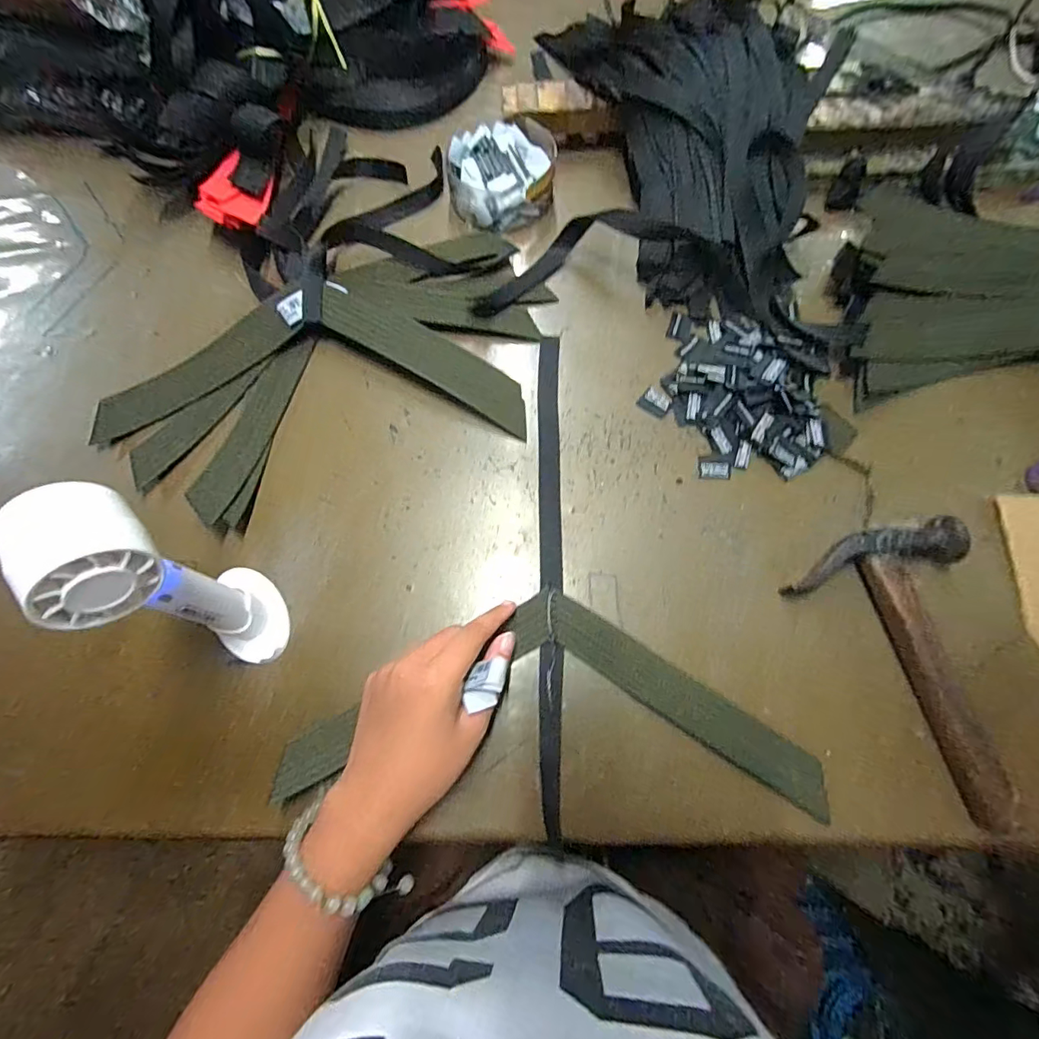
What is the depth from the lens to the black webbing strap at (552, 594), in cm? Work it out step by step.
Edge pixels: (552, 337), (549, 844)
True size across the line of sight ≈ 37.1 cm
Size in pixels = √((552 - 549)² + (844 - 337)²) = 507 px
Focal length ≈ 480 px
Depth = focal length · true size / size in pixels = 480 · 37.1 / 507 = 35.1 cm
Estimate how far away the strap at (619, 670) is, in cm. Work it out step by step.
Edge pixels: (279, 760), (825, 777)
True size across the line of sight ≈ 36.9 cm
Size in pixels = √((825 - 279)² + (777 - 760)²) = 546 px
Depth = focal length · true size / size in pixels = 480 · 36.9 / 546 = 32.4 cm
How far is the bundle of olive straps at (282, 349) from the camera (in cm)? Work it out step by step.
Edge pixels: (89, 444), (523, 309)
True size across the line of sight ≈ 36.8 cm
Size in pixels = √((523 - 89)² + (444 - 309)²) = 455 px
Depth = focal length · true size / size in pixels = 480 · 36.8 / 455 = 38.8 cm
